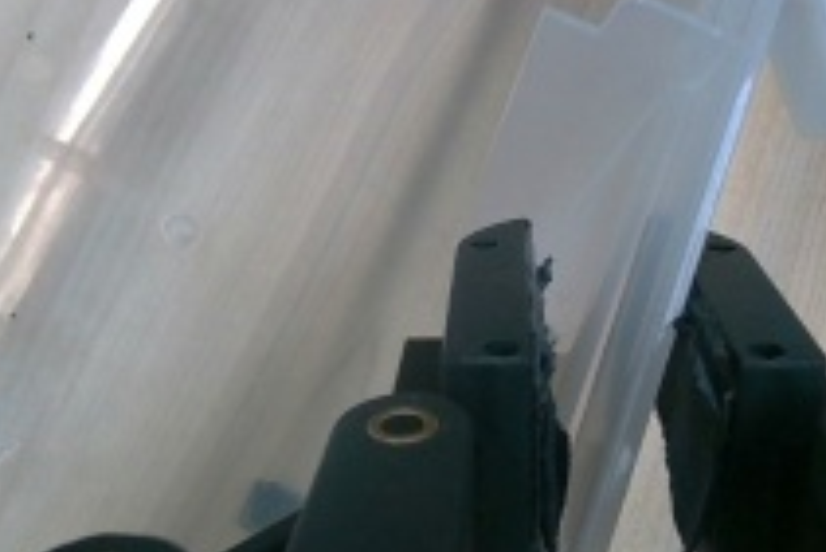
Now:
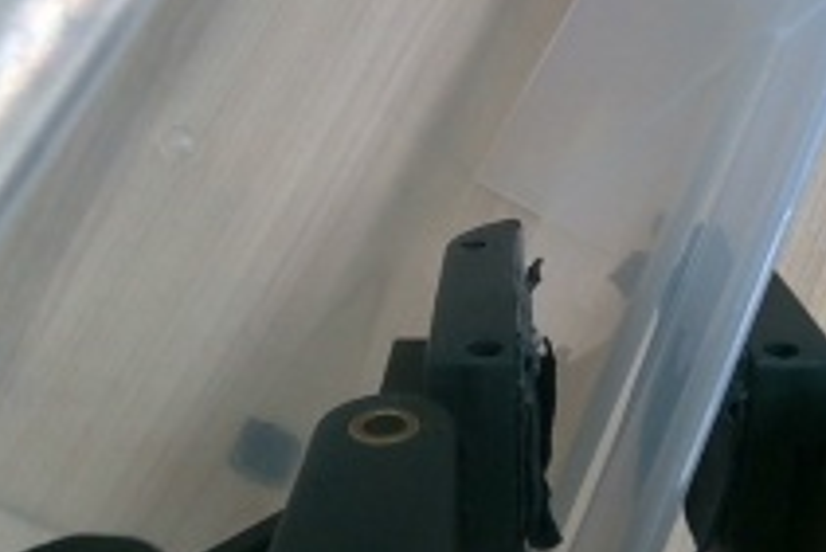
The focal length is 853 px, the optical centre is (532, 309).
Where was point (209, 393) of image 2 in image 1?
[216, 459]
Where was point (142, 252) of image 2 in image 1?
[149, 332]
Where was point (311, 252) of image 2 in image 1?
[305, 322]
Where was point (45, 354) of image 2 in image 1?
[61, 432]
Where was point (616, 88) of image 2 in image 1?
[561, 147]
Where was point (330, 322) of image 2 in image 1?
[326, 386]
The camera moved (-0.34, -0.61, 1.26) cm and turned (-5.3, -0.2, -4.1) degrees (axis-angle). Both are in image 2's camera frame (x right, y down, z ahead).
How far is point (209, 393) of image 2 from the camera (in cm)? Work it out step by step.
Match in image 1: (216, 459)
Lens distortion: small
Without the rotation = (216, 459) rotated by (5.3, 0.2, 4.1) degrees = (216, 356)
Parallax in y = 356 - 393 = -37 px
Pixels from centre = 356 - 309 = 47 px
Depth = (focal length · move down - pixels from centre · move ahead) / parallax = (853 · (-0.61) - 47 · 1.26) / (-37) = (-520.33 - 59.22) / (-37) = -579.55 / (-37) = 15.7 cm
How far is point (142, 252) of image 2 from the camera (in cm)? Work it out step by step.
Match in image 1: (149, 332)
Lens distortion: small
Without the rotation = (149, 332) rotated by (5.3, 0.2, 4.1) degrees = (153, 226)
Parallax in y = 226 - 252 = -26 px
Pixels from centre = 226 - 309 = -83 px
Depth = (focal length · move down - pixels from centre · move ahead) / parallax = (853 · (-0.61) - (-83) · 1.26) / (-26) = (-520.33 - (-104.58)) / (-26) = -415.75 / (-26) = 16.0 cm
